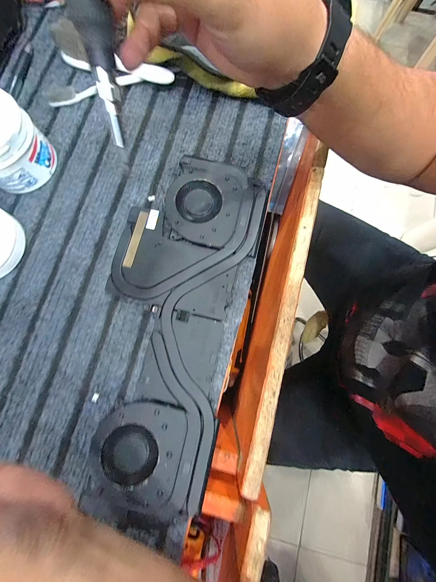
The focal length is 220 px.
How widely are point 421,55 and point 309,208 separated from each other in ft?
6.164

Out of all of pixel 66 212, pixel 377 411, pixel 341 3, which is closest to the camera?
pixel 341 3

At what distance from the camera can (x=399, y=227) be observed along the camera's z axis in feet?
3.506

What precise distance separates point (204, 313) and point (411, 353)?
0.243 meters

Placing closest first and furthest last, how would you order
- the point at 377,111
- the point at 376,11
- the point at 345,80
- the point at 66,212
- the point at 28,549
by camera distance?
the point at 28,549, the point at 345,80, the point at 377,111, the point at 66,212, the point at 376,11

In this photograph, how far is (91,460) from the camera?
0.200 metres

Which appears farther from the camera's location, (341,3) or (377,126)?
(377,126)

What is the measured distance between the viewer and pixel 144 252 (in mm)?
227

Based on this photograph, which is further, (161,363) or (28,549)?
(161,363)

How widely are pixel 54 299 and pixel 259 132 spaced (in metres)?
0.292

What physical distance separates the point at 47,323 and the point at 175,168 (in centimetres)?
21.3

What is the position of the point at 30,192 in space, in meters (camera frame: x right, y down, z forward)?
(-0.207, -0.109, 0.247)

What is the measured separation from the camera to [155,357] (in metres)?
0.211

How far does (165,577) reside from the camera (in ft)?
0.506

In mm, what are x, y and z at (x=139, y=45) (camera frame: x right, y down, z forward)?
(-45, -139, 127)

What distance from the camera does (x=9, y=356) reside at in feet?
0.717

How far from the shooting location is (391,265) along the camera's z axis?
1.355 ft

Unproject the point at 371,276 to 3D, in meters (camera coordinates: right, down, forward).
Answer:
(0.290, -0.027, 0.421)

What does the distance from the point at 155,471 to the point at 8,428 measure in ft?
0.473

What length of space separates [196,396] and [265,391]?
0.069 m

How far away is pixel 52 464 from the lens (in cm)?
20.2

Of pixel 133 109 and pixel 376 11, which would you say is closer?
pixel 133 109

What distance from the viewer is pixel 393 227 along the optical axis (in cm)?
107.9
